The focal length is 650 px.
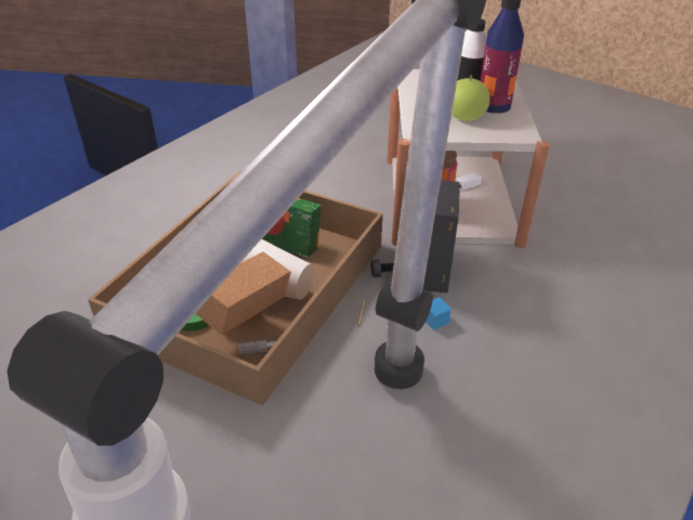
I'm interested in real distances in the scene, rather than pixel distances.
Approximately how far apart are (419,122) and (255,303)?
37.4 centimetres

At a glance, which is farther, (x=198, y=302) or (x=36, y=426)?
(x=36, y=426)

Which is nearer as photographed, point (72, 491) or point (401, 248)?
point (72, 491)

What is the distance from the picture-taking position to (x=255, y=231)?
1.393 feet

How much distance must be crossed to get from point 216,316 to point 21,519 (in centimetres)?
33.6

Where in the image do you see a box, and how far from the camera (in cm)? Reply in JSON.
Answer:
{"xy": [245, 293], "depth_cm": 90.6}

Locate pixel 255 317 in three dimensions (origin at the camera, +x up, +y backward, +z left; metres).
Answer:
(-0.093, -1.037, 0.146)

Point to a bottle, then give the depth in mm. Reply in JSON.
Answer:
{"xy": [502, 56], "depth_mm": 1068}

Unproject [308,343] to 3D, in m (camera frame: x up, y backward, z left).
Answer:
(-0.129, -0.996, 0.059)

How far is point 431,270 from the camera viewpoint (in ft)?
3.479

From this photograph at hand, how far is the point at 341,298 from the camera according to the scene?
1.072 metres

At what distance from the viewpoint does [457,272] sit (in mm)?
1129

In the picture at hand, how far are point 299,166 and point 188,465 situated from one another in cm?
53.2

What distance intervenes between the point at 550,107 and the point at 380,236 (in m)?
0.712

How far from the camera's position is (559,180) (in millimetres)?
1354

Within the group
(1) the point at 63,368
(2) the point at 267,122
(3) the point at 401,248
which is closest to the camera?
(1) the point at 63,368

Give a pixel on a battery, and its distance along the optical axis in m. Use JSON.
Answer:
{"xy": [256, 347], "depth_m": 0.967}

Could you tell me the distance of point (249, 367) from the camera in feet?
2.840

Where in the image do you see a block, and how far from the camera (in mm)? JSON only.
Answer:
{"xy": [439, 314], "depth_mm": 1005}

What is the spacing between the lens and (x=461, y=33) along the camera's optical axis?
657 millimetres

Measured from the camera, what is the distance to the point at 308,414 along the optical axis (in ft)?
2.947
